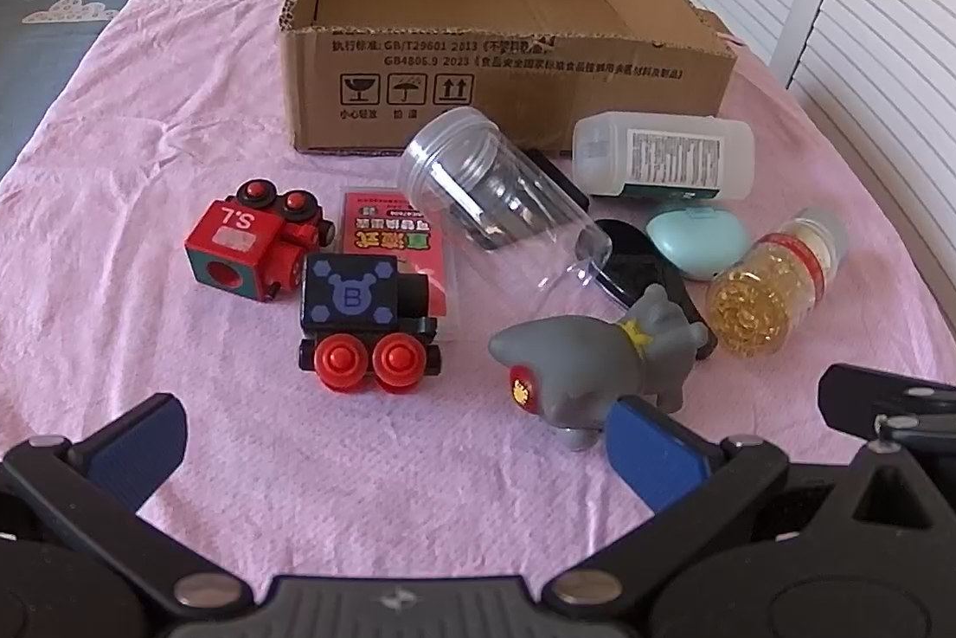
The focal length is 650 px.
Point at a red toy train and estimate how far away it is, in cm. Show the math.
Location: (248, 246)
Edges: (221, 288), (296, 190)
Apparent size = √((296 − 221)² + (288 − 190)²) = 123 px
Real size ≈ 5.5 cm
Depth = focal length × real size / apparent size = 650 × 5.5 / 123 = 29.1 cm
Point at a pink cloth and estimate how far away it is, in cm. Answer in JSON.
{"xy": [70, 308], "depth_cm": 27.0}
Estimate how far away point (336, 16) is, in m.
0.451
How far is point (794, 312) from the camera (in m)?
0.249
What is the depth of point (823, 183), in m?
0.370
